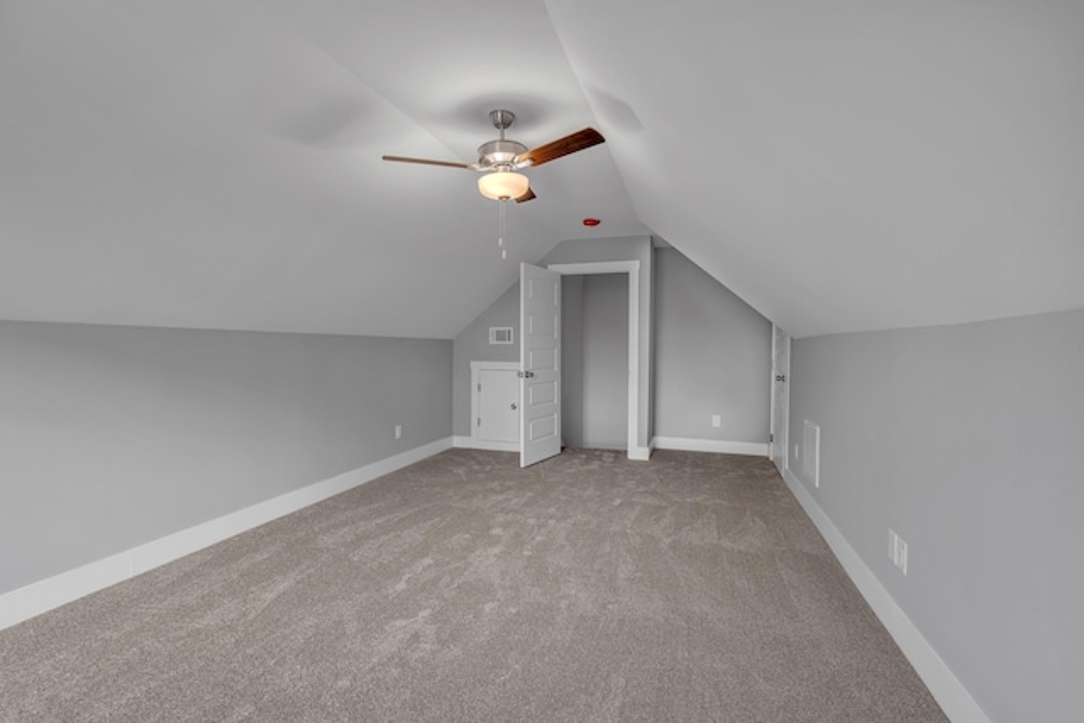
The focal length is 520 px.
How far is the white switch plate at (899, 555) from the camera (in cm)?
206.6
